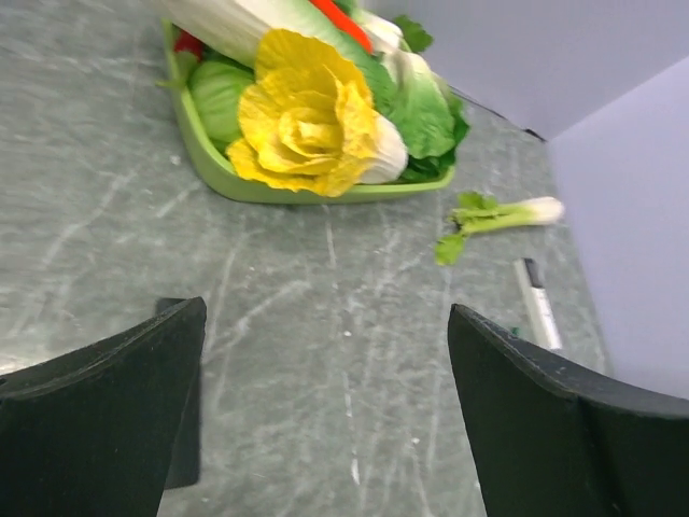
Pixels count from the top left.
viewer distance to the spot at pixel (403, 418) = 47.2 centimetres
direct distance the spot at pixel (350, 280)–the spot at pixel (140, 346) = 40.2 centimetres
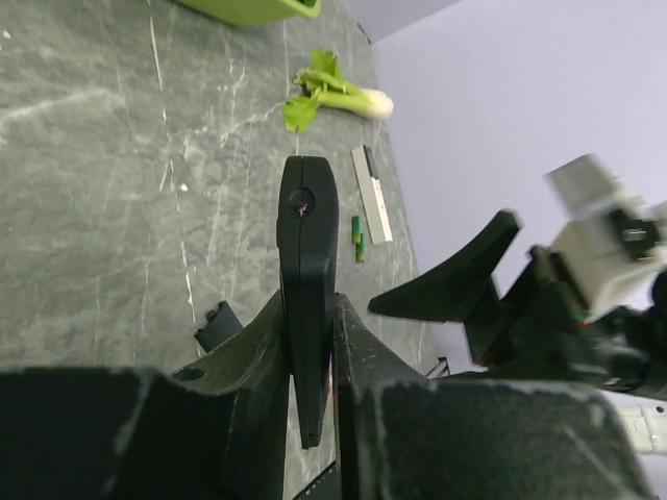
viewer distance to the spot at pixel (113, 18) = 28.0 centimetres
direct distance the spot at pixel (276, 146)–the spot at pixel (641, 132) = 64.7 centimetres
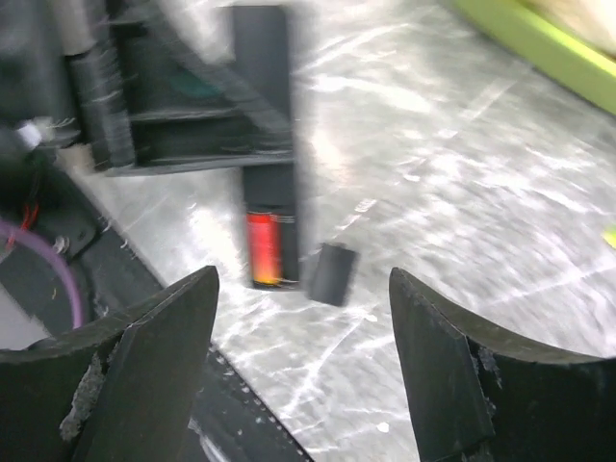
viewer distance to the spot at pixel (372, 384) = 36.6 centimetres
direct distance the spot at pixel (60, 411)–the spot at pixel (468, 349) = 7.2 centimetres
